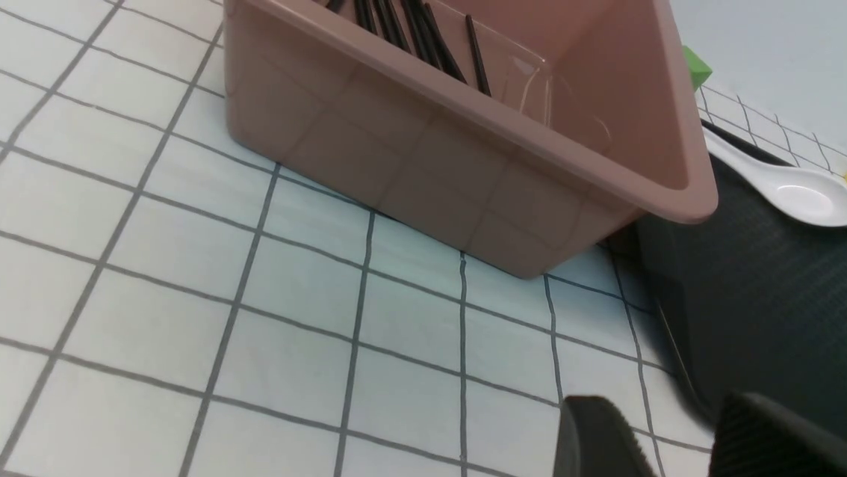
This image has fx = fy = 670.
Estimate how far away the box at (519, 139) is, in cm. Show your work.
Actual size ≈ 21.4 cm
Edge pixels: (234, 139), (703, 139)
Size in pixels = 703 - 234 = 469 px
Depth = focal length * actual size / size in pixels = 670 * 21.4 / 469 = 30.6 cm
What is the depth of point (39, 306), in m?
0.23
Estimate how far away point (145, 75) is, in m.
0.32
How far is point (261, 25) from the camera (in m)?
0.26
